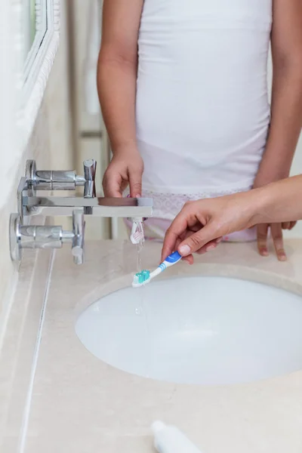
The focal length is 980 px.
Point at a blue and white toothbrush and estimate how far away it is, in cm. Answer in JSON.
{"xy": [151, 275], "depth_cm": 140.2}
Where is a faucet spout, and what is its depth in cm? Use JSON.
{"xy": [86, 202], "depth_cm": 131.0}
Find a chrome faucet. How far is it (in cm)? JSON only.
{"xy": [64, 208], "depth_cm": 131.1}
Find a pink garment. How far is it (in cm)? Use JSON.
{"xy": [163, 225], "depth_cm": 174.6}
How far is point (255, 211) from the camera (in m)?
1.47
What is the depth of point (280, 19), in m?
1.69
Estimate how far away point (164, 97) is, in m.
1.71
